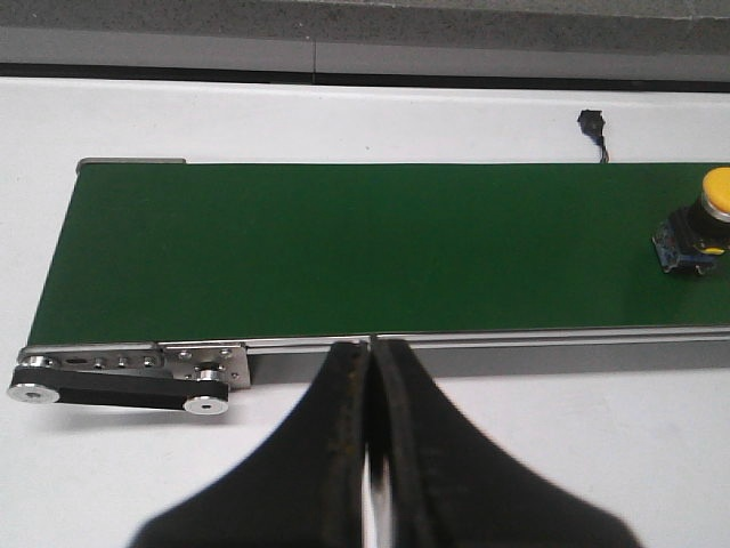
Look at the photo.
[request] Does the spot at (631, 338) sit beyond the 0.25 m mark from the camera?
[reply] yes
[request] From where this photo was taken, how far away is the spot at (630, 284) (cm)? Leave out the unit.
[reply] 38.4
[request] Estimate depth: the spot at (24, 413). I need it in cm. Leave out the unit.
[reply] 37.4
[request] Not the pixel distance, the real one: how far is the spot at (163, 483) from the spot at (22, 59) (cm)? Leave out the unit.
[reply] 45.3
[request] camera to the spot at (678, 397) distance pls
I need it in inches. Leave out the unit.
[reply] 16.3
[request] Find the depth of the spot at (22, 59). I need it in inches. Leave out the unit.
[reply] 22.3
